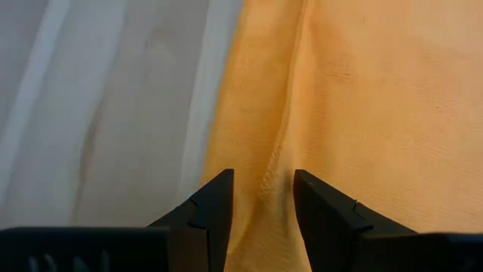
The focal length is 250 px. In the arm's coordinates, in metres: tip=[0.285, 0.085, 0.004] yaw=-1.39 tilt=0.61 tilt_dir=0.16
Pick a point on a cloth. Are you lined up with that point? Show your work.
Cloth: at (263, 192)
Going straight down, the gripper lands at: (265, 182)
Error right in the picture ~ -0.002 m
Error up in the picture ~ -0.004 m
Picture right, in the arm's axes = (cos(yaw), sin(yaw)) = (cos(-1.39), sin(-1.39)) = (0.180, -0.984)
Picture up, in the arm's axes = (-sin(yaw), cos(yaw)) = (0.984, 0.180)
Move = error right * picture right + error up * picture up = -0.002 * (0.180, -0.984) + (-0.004) * (0.984, 0.180) = (-0.004, 0.001) m
Target = tip + move = (0.285, 0.085) + (-0.004, 0.001) = (0.281, 0.086) m
Distance to move = sqrt((-0.004)**2 + 0.001**2) = 0.004 m
Lined up (within 0.02 m)? 0.004 < 0.02, so yes
